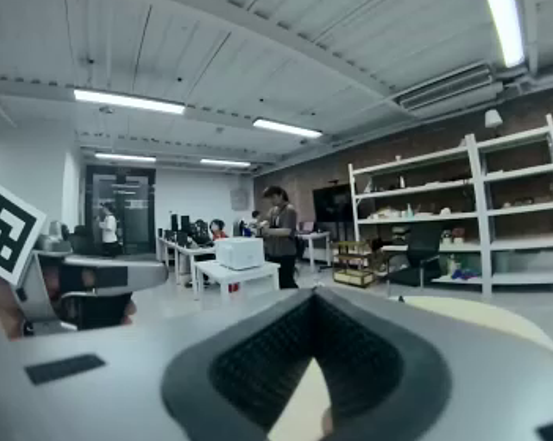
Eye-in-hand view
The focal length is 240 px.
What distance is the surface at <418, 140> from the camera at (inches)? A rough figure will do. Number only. 126
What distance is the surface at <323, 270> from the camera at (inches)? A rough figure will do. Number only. 178
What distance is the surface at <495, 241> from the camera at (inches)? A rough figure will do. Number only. 90
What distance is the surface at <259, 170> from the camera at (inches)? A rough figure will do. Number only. 233
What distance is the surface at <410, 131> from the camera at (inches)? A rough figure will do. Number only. 129
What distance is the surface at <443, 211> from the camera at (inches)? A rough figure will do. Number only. 103
